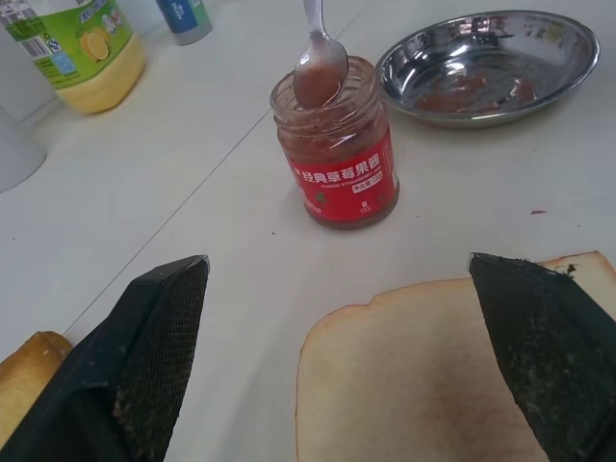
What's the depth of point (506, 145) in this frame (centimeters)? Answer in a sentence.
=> Point (506, 145) sits 22.7 cm from the camera.
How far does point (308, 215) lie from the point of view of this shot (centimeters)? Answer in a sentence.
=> The photo places point (308, 215) at a depth of 23.6 cm.
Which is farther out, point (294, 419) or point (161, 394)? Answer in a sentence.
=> Comparing point (161, 394) and point (294, 419), the more distant object is point (294, 419).
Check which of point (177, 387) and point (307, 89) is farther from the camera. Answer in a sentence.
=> Given point (177, 387) and point (307, 89), the farther one from the lens is point (307, 89).
